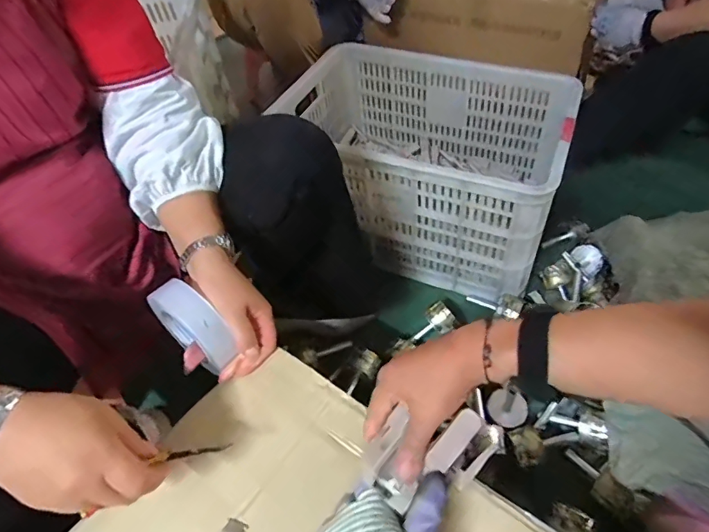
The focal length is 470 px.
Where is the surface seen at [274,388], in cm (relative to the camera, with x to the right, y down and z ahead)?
(-8.5, 13.1, 52.4)

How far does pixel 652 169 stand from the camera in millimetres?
1183

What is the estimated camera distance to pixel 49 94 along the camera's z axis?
511 millimetres

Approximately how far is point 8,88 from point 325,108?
61.6 cm

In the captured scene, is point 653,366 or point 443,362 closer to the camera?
point 653,366

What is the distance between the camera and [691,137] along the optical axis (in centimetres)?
105.0

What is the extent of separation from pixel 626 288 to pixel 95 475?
764 millimetres

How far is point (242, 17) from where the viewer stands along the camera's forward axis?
1026 millimetres

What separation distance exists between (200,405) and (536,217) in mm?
540

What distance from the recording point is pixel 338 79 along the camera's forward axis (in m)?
1.060

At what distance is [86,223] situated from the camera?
1.874 feet

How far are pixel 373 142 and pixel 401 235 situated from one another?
378 mm

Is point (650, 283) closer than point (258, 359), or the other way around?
point (258, 359)

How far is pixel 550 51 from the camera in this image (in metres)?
1.088

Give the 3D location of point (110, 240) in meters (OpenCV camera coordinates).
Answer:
(-0.296, -0.033, 0.595)

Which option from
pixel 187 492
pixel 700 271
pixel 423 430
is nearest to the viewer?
pixel 423 430

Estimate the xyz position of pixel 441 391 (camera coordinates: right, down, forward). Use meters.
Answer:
(0.071, 0.100, 0.379)

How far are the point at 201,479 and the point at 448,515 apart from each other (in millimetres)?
240

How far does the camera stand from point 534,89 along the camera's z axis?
2.873ft

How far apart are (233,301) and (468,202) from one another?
40.4 centimetres

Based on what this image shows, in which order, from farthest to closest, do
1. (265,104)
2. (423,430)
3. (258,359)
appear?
(265,104)
(258,359)
(423,430)

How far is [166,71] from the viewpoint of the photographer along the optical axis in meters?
0.597

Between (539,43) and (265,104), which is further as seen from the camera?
(265,104)
